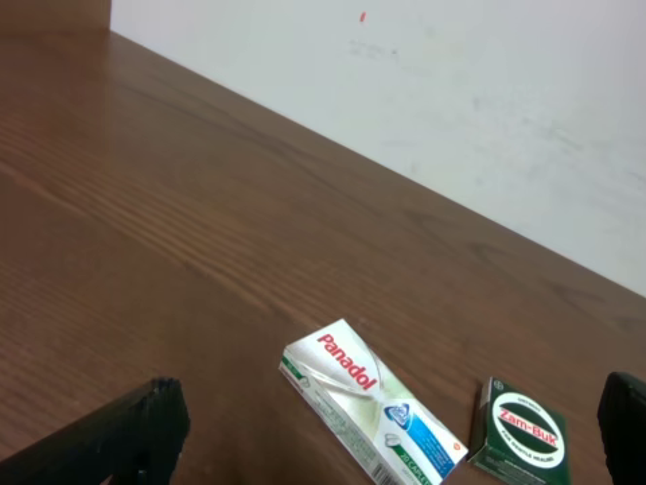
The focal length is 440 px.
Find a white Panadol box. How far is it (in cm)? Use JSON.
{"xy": [404, 449], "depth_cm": 24.5}
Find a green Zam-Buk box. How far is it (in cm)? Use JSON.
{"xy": [518, 442], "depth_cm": 28.6}
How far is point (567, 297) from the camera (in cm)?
51.7
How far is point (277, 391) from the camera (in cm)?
27.9
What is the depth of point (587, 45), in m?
0.482
